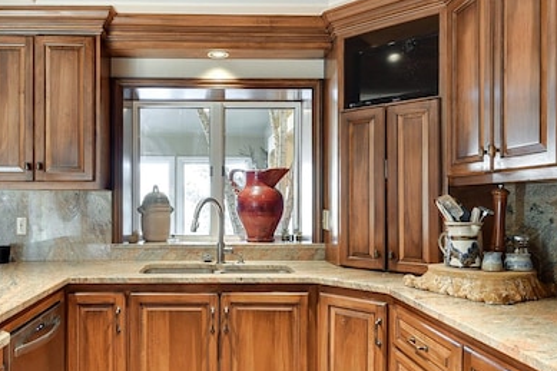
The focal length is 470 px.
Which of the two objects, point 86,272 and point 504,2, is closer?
point 504,2

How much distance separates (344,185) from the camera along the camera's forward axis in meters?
2.65

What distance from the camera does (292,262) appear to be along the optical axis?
292 cm

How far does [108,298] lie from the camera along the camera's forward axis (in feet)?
7.33

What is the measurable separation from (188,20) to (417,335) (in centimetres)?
204

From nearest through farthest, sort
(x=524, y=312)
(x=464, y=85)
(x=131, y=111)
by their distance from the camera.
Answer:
(x=524, y=312), (x=464, y=85), (x=131, y=111)

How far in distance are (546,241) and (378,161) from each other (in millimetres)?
833

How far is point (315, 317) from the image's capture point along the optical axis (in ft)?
7.75

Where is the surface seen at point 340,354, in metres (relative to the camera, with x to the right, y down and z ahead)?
(0.29, 0.82, 2.26)

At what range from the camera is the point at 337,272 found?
97.4 inches

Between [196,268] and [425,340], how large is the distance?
1455mm

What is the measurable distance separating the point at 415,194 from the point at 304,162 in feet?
3.24

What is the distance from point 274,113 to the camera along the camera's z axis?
332cm

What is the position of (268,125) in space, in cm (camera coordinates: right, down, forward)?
(-8, -42, 332)

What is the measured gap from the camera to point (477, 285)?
1851 millimetres

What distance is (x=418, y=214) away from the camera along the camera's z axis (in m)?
2.40

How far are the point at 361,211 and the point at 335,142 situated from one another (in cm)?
44

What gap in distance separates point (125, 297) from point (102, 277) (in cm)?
15

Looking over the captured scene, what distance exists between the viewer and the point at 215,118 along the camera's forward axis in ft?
10.6

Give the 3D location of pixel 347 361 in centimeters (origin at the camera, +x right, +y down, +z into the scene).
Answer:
(32, 85, 224)

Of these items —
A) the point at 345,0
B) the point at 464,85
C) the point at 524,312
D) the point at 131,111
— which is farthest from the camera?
the point at 131,111

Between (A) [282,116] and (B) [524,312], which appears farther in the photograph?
(A) [282,116]

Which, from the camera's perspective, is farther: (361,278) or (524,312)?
(361,278)
